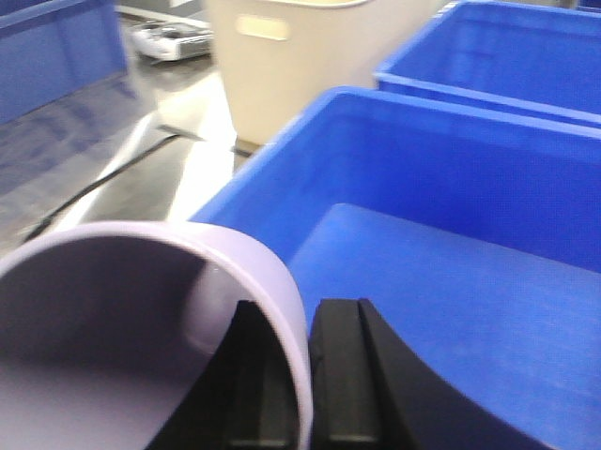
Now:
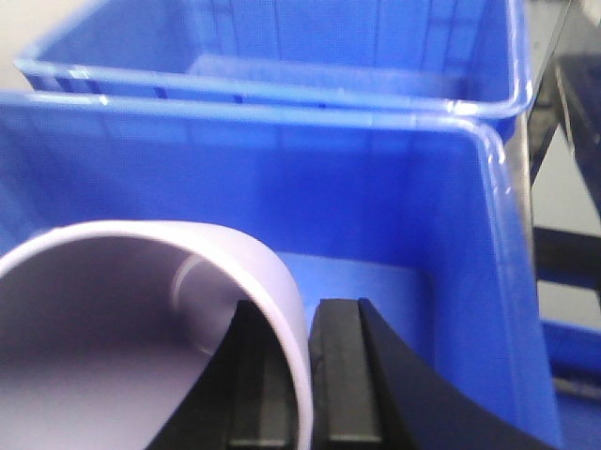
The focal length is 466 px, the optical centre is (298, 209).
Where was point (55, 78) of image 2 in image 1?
[402, 88]
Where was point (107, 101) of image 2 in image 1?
[459, 108]
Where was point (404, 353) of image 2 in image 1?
on the gripper
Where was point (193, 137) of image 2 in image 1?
[525, 144]
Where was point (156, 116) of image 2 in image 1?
[501, 124]
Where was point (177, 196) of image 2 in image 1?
[477, 192]
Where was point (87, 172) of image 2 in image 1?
[409, 161]
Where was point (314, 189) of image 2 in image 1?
out of view
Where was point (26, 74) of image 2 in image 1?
[378, 83]
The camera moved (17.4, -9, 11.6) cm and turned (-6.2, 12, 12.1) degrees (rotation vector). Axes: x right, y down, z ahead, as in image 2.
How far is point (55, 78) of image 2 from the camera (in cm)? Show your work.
In image 1: (402, 88)
Lens distortion: small
Without the rotation = (402, 88) rotated by (6.2, -12, -12.1) degrees = (272, 26)
Disparity in x = 272 - 55 = 217 px
Pixels from centre = 272 - 298 = -26 px
Depth = (focal length * move right - pixels from centre * move ahead) / disparity = (466 * 17.4 - (-26) * 11.6) / 217 = (8108.4 - (-301.6)) / 217 = 8410 / 217 = 38.8 cm
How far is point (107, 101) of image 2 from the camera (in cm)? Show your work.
In image 1: (459, 108)
Lens distortion: small
Without the rotation = (459, 108) rotated by (6.2, -12, -12.1) degrees = (330, 38)
Disparity in x = 330 - 107 = 223 px
Pixels from centre = 330 - 298 = 32 px
Depth = (focal length * move right - pixels from centre * move ahead) / disparity = (466 * 17.4 - 32 * 11.6) / 223 = (8108.4 - 371.2) / 223 = 7737.2 / 223 = 34.7 cm
